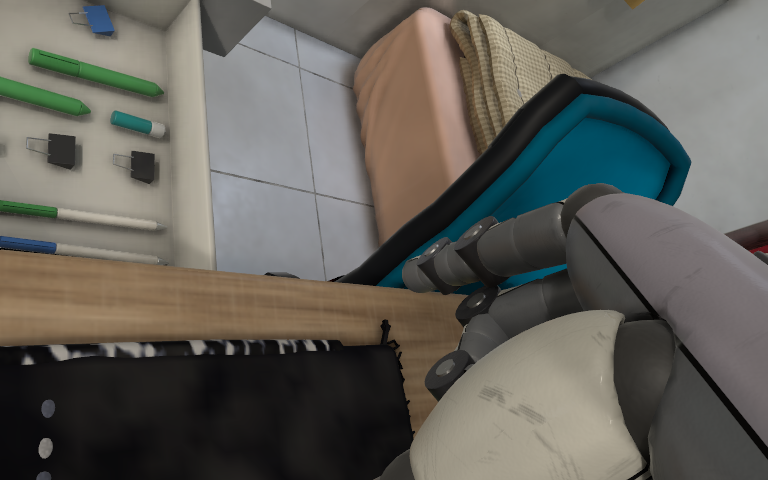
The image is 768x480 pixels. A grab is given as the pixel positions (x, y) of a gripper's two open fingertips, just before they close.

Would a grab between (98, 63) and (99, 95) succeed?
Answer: Yes

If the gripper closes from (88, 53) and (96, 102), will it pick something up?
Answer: Yes

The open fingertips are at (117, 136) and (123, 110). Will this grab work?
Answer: Yes

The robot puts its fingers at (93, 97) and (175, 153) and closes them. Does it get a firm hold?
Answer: No

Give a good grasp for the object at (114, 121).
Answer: [[135, 143], [136, 112]]

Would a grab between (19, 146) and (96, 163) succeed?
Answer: Yes

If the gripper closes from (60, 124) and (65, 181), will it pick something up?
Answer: Yes

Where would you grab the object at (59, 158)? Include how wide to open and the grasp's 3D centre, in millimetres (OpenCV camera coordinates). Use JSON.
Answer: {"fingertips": [[32, 146], [85, 158]], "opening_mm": 42, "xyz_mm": [-279, -75, 518]}

